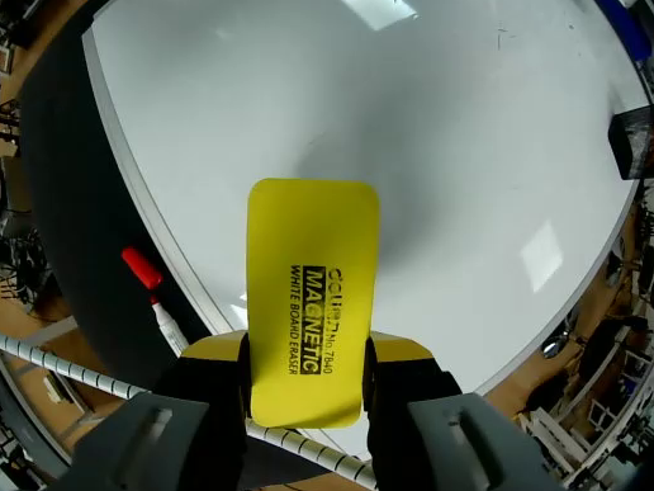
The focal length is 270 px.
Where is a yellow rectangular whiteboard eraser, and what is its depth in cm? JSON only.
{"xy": [312, 291], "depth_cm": 8.7}
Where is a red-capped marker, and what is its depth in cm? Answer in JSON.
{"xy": [150, 279], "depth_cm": 17.8}
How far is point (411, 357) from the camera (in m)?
0.076
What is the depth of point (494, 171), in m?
0.167
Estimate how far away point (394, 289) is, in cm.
17.3
